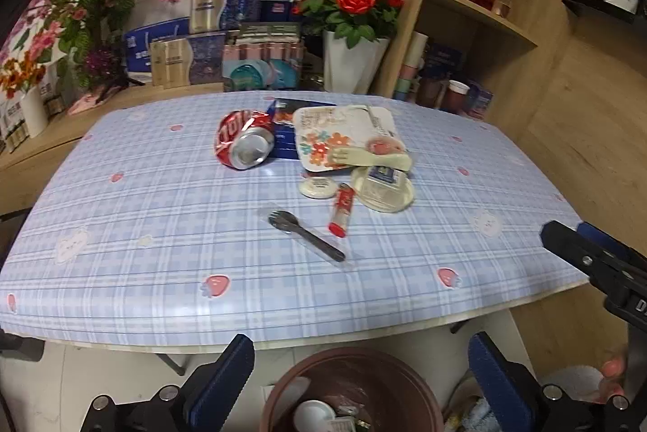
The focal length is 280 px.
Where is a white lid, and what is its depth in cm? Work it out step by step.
Pixel: (316, 187)
Edge pixels: (298, 187), (338, 187)
Apparent size = 338 - 298 = 40 px
Actual size ≈ 5.1 cm
Distance = focal length * actual size / apparent size = 280 * 5.1 / 40 = 35.7 cm
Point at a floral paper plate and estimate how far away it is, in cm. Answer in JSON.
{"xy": [362, 126], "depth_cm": 38.8}
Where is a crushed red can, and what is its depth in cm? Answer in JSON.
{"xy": [244, 136], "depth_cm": 31.9}
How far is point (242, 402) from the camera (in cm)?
57.2
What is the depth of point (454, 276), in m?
0.319
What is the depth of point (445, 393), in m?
0.702
